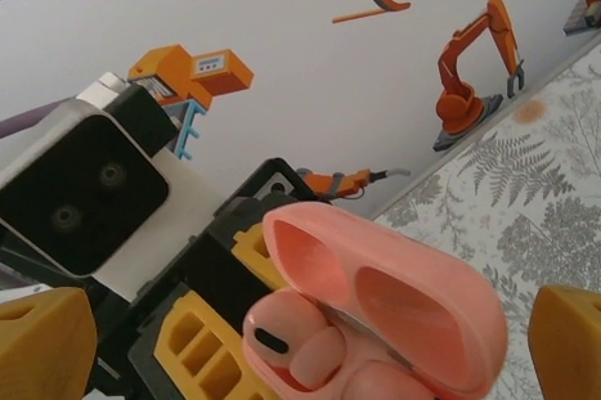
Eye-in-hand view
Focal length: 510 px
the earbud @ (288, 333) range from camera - 4.0in
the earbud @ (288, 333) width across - 0.8in
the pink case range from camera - 3.0in
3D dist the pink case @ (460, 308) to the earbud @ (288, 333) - 1.5in
